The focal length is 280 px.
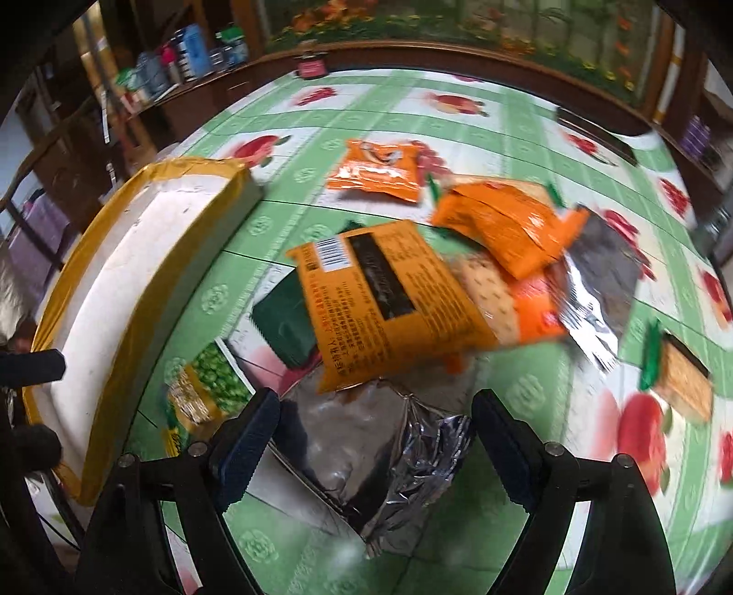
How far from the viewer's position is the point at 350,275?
0.131 metres

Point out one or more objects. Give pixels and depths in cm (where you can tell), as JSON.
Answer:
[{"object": "barcoded packet", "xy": [385, 298], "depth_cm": 12.3}, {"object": "tray", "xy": [151, 284], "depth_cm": 12.9}, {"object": "pea packet", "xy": [202, 389], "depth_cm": 12.4}, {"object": "silver packet", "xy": [367, 458], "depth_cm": 9.7}, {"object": "cracker pack", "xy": [683, 380]}]

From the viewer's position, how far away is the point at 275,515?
0.108m

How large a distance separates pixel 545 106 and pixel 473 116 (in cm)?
20.5

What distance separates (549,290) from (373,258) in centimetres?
9.5

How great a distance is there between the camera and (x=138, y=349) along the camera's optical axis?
0.420 ft

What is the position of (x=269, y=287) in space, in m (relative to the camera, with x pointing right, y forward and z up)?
(-0.066, 0.169, 0.017)

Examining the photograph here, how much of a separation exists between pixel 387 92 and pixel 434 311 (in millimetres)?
385

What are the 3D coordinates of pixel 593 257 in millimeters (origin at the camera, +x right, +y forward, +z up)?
(118, 115, 30)

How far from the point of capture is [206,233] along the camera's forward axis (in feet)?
0.533

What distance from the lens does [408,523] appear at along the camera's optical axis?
0.105 meters

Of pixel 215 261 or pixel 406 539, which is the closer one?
pixel 406 539

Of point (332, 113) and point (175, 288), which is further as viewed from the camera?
point (332, 113)

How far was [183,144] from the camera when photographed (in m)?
0.275

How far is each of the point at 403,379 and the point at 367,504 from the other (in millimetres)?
65

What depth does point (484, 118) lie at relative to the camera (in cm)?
27.0

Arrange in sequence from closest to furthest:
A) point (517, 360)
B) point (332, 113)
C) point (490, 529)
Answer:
point (490, 529)
point (517, 360)
point (332, 113)

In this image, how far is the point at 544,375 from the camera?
0.132 meters
